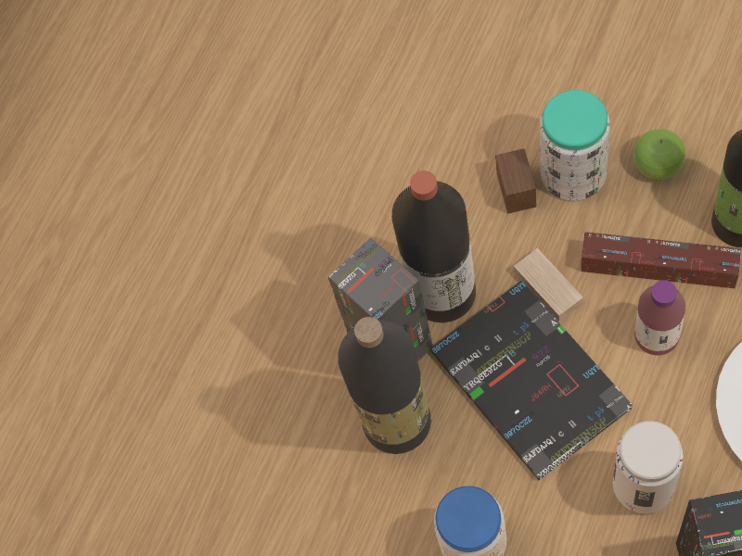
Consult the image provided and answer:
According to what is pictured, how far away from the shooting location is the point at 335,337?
191.0 centimetres

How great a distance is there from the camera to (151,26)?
2148mm

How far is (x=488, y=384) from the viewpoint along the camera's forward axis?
1845 mm

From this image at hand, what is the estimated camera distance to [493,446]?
5.987 feet

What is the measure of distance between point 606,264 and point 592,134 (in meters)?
0.17

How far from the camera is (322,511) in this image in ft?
5.96

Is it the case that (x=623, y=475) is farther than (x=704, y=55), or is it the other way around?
(x=704, y=55)

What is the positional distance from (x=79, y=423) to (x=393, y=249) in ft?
1.56

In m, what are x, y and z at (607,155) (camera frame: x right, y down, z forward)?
(0.307, -0.160, 1.889)

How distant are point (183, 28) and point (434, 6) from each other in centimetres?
37.1

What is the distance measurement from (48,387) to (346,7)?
0.69 metres

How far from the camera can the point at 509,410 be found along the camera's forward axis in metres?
1.83

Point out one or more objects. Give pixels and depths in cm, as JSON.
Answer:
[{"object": "jar", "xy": [470, 524], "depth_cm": 167.1}, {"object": "block", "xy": [548, 284], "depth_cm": 188.3}]

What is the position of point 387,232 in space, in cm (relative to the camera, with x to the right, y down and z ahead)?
(2.2, -6.2, 196.4)

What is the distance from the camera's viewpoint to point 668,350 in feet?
6.04

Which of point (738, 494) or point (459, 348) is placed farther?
point (459, 348)

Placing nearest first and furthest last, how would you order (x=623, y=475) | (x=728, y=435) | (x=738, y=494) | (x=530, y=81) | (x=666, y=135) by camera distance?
(x=738, y=494), (x=623, y=475), (x=728, y=435), (x=666, y=135), (x=530, y=81)

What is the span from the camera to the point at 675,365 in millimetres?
1840
